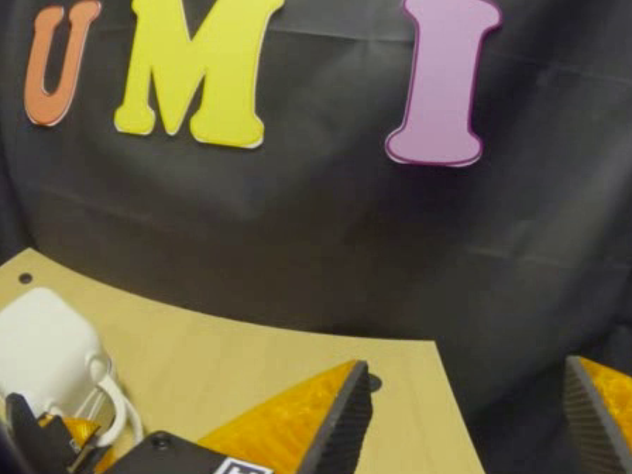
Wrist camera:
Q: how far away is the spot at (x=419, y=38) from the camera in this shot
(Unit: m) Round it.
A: I'd say 0.67 m.
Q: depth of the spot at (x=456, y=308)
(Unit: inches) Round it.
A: Around 32 in.
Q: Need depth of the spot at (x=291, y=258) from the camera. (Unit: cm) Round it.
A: Roughly 82 cm from the viewpoint.
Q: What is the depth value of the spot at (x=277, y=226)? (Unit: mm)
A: Looks like 802 mm.
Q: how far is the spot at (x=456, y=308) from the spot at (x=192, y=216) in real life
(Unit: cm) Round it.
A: Close to 51 cm.
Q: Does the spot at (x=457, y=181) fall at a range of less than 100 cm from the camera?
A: Yes
